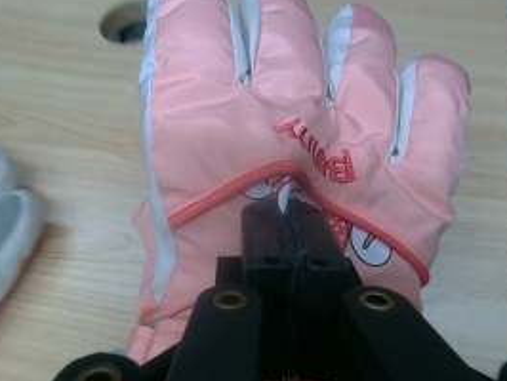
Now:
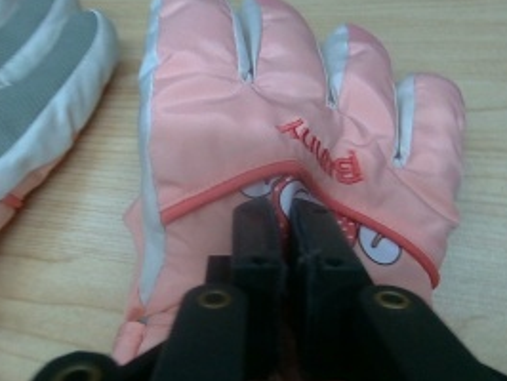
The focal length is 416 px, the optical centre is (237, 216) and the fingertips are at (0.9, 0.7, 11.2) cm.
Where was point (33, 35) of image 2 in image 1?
out of view
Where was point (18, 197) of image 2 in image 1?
out of view
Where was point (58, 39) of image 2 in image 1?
out of view
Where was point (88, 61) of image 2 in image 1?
[7, 245]
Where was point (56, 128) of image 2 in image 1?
out of view
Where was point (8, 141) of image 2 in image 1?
out of view
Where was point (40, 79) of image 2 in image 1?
out of view
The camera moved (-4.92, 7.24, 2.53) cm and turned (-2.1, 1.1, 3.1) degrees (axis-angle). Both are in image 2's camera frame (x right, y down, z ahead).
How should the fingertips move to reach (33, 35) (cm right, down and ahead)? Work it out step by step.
Same point in image 1: out of view, so can't triangulate
Estimated depth: about 16.7 cm
Right of the camera: about -8.3 cm
Down from the camera: about -7.4 cm
Offset = (right, down, depth) - fingertips = (-8.3, -7.4, 16.7) - (0.9, 0.7, 11.2) = (-9.2, -8.1, 5.5) cm
Between the fingers? no
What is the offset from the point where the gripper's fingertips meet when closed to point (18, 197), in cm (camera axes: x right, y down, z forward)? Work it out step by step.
Same point in image 1: out of view, so can't triangulate
Estimated depth: about 14.7 cm
Right of the camera = (x - centre x) * depth / focal length = (18 - 237) * 14.7 / 416 = -7.7 cm
Down from the camera = (y - centre y) * depth / focal length = (197 - 216) * 14.7 / 416 = -0.7 cm
Offset = (right, down, depth) - fingertips = (-7.7, -0.7, 14.7) - (0.9, 0.7, 11.2) = (-8.6, -1.4, 3.5) cm
Between the fingers? no
